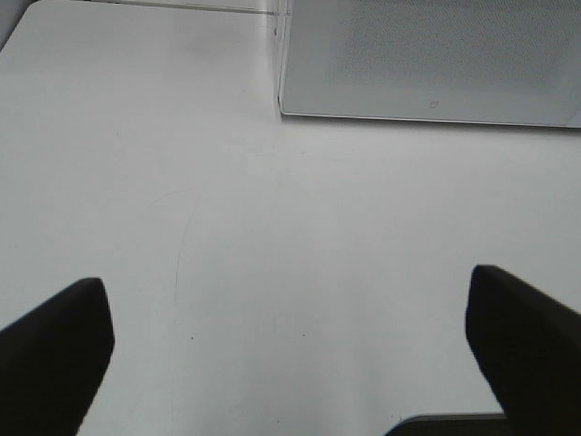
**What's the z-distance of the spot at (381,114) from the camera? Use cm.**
49.5 cm.

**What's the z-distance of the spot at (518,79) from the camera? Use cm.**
46.2 cm.

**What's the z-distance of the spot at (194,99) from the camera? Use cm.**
52.0 cm.

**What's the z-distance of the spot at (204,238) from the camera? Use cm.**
40.5 cm.

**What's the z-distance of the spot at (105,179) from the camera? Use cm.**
43.9 cm.

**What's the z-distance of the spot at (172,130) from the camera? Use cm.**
48.6 cm.

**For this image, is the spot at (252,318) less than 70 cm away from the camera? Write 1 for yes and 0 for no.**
1

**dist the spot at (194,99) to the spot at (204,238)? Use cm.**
19.5 cm.

